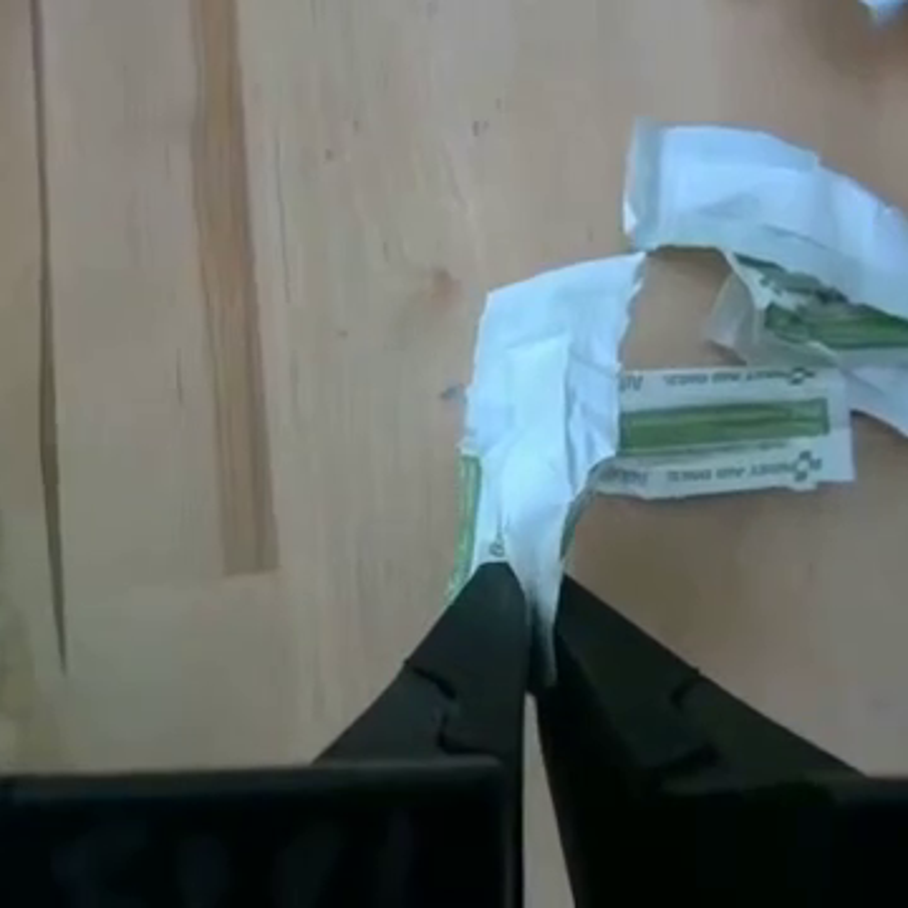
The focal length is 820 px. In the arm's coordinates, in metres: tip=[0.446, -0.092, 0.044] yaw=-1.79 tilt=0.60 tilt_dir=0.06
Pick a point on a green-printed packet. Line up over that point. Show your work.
Green-printed packet: pixel (510, 541)
Going straight down, the gripper lands at: (552, 613)
Gap right in the picture ≈ -0.003 m
Gap up in the picture ≈ 0.009 m
Picture right, in the arm's axes = (cos(yaw), sin(yaw)) = (cos(-1.79), sin(-1.79)) = (-0.217, -0.976)
Picture up, in the arm's axes = (-sin(yaw), cos(yaw)) = (0.976, -0.217)
Move = gap right × picture right + gap up × picture up = -0.003 × (-0.217, -0.976) + 0.009 × (0.976, -0.217) = (0.009, 0.001) m
Target = tip + move = (0.446, -0.092) + (0.009, 0.001) = (0.455, -0.091) m
Distance to move = √(0.009² + 0.001²) = 0.009 m
Lined up to begin with (within 0.02 m)? 0.009 < 0.02, so yes
